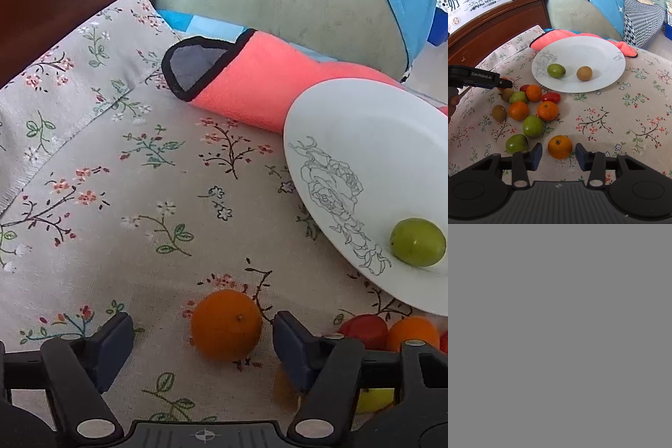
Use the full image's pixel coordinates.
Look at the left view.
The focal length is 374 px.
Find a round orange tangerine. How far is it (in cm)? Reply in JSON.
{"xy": [226, 323], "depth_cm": 14.9}
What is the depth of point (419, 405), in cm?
5.9
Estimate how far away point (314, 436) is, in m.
0.058
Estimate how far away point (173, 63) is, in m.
0.298
